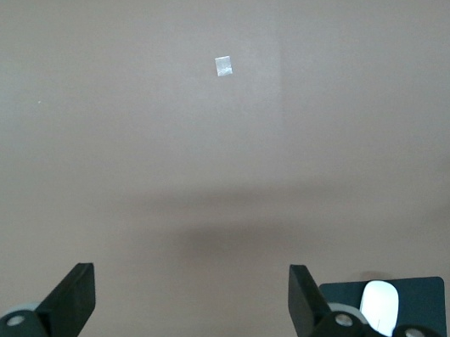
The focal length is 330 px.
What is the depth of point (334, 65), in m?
0.524
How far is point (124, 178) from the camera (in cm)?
56.6
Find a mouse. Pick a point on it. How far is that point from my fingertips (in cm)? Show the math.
Where the fingertips would meet: pixel (192, 272), depth: about 16.4 cm
Mouse: pixel (379, 307), depth: about 53.4 cm
Ahead = object depth - fingertip depth = 53.4 - 16.4 = 37.0 cm
Right of the fingertips: about 28.2 cm
Down from the fingertips: about 19.9 cm
Total distance = sqrt(ahead^2 + right^2 + down^2) = sqrt(37.0^2 + 28.2^2 + 19.9^2) = 50.6 cm
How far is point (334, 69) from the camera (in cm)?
52.5
